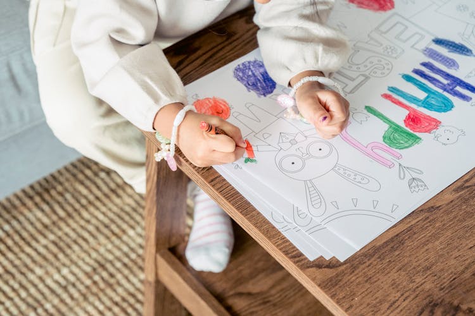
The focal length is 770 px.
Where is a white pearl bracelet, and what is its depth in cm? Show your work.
Position in the image: (290, 97)
Opposite edges: (277, 99), (332, 80)
Apparent span = √((332 - 277)² + (99 - 80)²) = 58 px
Real span ≈ 6.9 cm
Depth = focal length × real span / apparent span = 770 × 6.9 / 58 = 91.6 cm
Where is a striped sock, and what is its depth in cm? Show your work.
Position in the image: (209, 235)
Opposite edges: (204, 192), (212, 272)
Apparent span = √((212 - 204)² + (272 - 192)²) = 80 px
Real span ≈ 12.0 cm
Depth = focal length × real span / apparent span = 770 × 12.0 / 80 = 115.5 cm
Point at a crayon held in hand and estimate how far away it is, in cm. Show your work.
Position in the image: (211, 128)
Opposite edges: (199, 124), (227, 134)
Apparent span = √((227 - 199)² + (134 - 124)²) = 30 px
Real span ≈ 3.2 cm
Depth = focal length × real span / apparent span = 770 × 3.2 / 30 = 82.1 cm
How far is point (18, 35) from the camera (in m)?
1.146
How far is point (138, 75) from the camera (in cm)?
88.4
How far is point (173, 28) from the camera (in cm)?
101.3
